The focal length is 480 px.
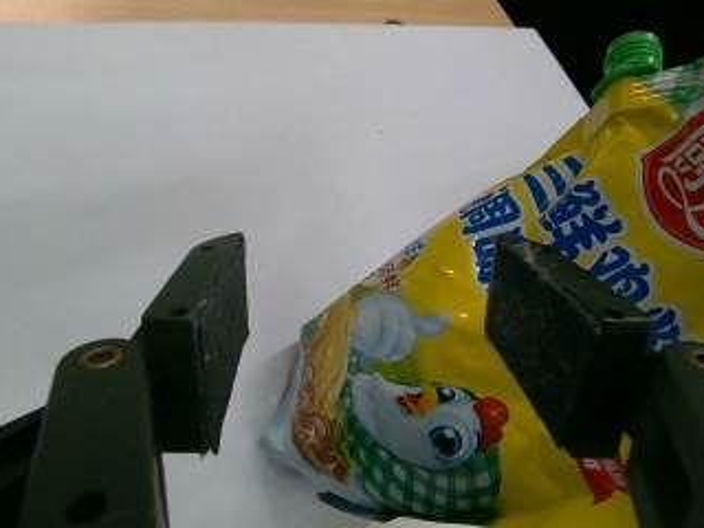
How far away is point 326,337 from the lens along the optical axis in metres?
0.194

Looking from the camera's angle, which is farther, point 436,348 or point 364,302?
point 364,302

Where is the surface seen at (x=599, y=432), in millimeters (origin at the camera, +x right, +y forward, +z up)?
(39, 78, -27)

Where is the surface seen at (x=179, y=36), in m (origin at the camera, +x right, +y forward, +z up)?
(-0.104, 0.280, 0.137)

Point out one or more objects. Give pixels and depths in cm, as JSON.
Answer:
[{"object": "pouch", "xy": [628, 221], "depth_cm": 14.7}]

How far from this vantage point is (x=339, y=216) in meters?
0.293

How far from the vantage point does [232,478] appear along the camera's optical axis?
7.70 inches

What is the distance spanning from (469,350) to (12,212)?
188 millimetres

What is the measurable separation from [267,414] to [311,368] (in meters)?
0.040

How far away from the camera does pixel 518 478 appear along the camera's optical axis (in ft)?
0.458

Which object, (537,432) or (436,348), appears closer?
(537,432)

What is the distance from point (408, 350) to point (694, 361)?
0.103 metres

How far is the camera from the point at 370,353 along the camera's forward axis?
17.4 cm

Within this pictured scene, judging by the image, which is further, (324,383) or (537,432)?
(324,383)

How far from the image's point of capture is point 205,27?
0.295 metres

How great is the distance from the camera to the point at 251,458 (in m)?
0.204

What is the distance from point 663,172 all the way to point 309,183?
7.39 inches

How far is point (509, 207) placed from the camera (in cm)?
17.3
